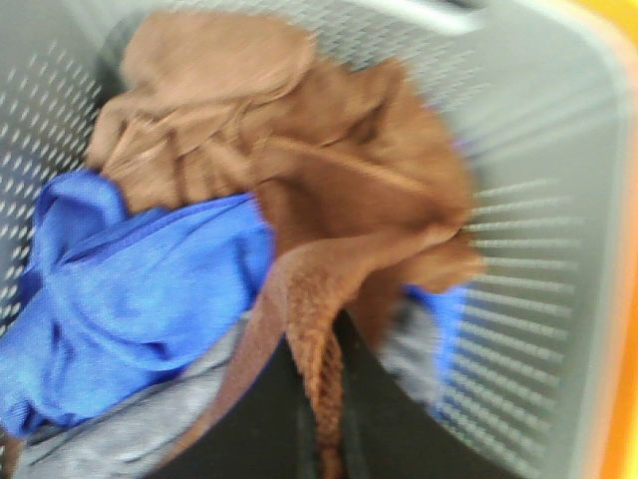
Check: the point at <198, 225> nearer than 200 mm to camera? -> no
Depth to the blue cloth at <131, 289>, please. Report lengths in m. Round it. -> approximately 0.25 m
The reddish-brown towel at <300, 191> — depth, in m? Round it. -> approximately 0.27 m
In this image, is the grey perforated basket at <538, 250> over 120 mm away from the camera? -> yes
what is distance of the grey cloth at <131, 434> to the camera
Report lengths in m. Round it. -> approximately 0.24 m
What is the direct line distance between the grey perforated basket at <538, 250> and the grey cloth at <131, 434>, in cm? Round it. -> approximately 22 cm
